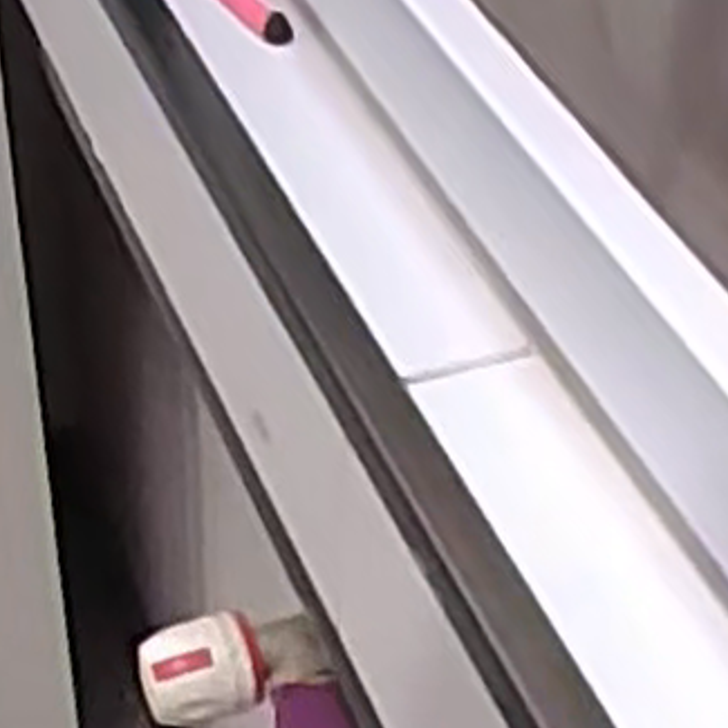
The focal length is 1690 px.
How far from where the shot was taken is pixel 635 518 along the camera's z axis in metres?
0.476

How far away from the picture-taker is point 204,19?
709 mm

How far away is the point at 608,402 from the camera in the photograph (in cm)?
47.2

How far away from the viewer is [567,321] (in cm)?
48.8

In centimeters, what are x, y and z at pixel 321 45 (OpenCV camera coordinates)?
(-1.6, -12.2, 66.2)

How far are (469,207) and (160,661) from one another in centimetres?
26.8

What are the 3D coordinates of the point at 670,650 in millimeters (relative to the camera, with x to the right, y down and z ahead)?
(86, 80, 467)

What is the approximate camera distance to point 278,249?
58.0 cm

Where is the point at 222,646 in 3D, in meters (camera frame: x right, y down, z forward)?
(-0.059, 0.119, 0.706)

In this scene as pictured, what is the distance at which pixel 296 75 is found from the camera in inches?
26.40

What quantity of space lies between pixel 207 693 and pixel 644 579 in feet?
0.933

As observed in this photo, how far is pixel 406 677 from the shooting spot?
623 millimetres

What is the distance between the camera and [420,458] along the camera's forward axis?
50.1 cm

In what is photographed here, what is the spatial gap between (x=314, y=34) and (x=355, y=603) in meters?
0.222

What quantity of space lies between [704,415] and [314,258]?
0.181 m

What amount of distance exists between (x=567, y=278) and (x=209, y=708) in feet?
1.015

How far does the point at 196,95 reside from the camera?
65.7cm
